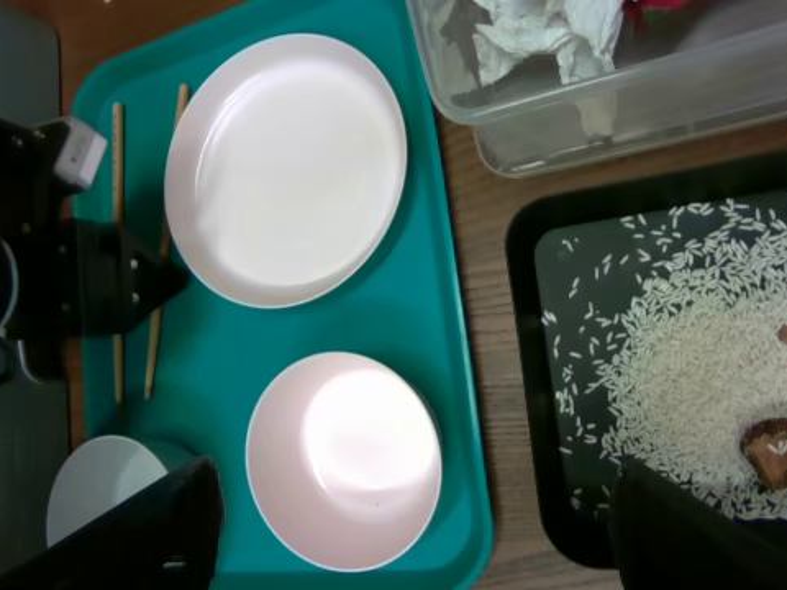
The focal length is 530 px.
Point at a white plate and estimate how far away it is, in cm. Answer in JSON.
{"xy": [289, 146], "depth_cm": 37.1}
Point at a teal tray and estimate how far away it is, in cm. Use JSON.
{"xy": [391, 318], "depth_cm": 34.1}
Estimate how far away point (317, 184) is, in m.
0.36
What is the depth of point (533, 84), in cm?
31.3
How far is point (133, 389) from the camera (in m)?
0.41
